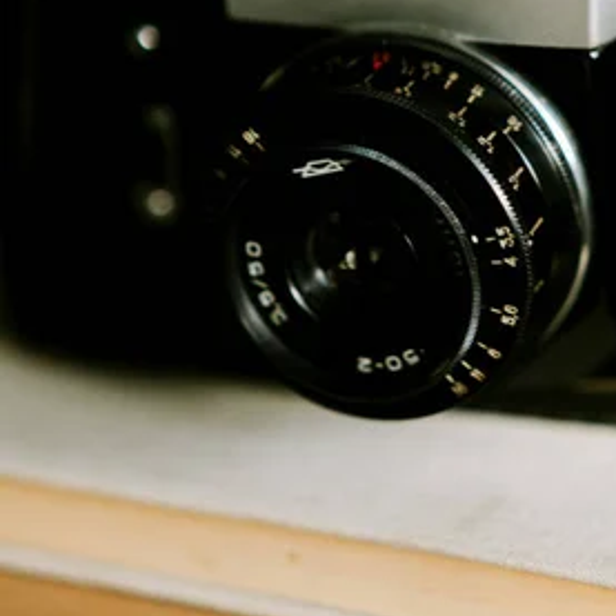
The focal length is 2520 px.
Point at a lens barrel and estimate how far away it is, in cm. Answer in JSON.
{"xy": [401, 221], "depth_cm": 33.5}
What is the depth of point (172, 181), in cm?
38.1
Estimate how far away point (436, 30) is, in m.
0.341
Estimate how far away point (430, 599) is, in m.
0.334
